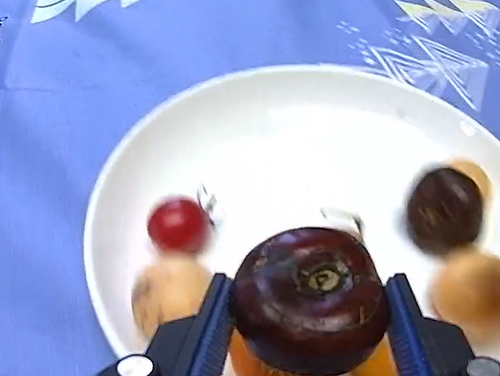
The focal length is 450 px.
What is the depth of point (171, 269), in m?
0.180
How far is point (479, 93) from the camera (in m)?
0.371
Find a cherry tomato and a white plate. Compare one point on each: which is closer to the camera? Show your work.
Cherry tomato: at (180, 224), depth ≈ 21.2 cm
White plate: at (281, 145), depth ≈ 29.2 cm
Depths: 21.2 < 29.2
Closer to the camera: cherry tomato
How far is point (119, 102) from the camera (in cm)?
31.7
